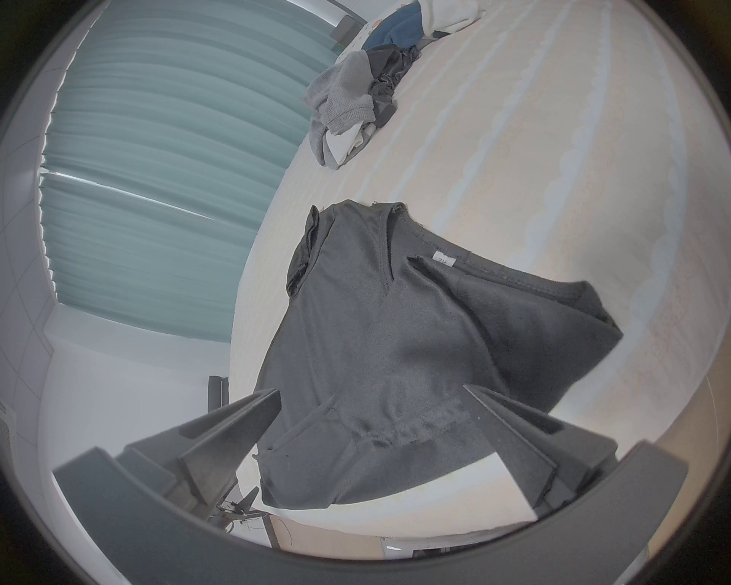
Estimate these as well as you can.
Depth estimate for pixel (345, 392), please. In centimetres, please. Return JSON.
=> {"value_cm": 18.3}
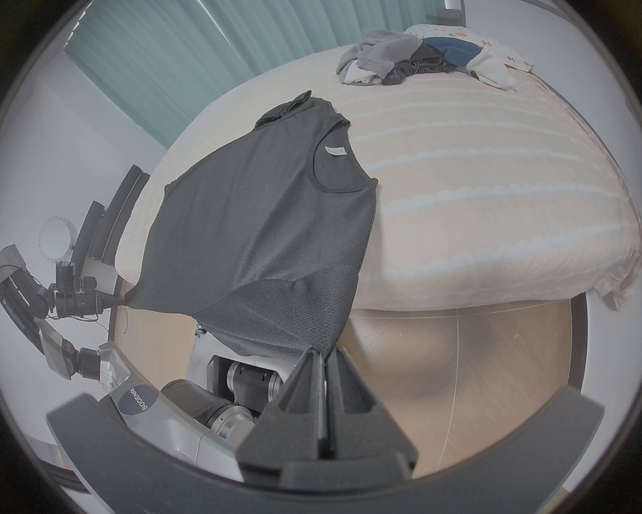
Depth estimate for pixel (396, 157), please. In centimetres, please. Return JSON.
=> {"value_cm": 21.2}
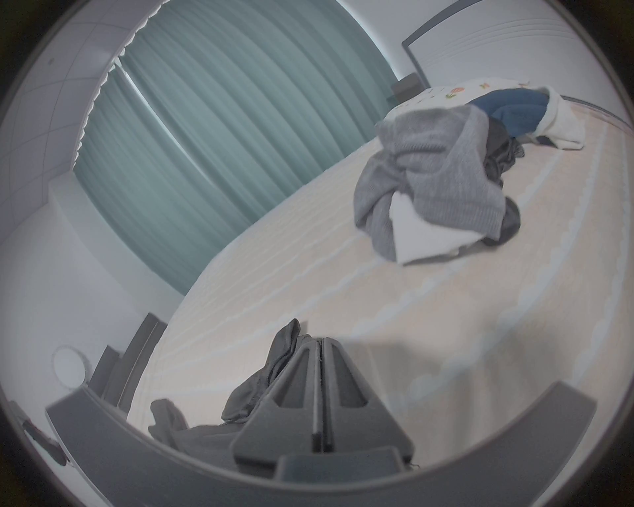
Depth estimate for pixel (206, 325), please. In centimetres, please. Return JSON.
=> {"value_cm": 41.1}
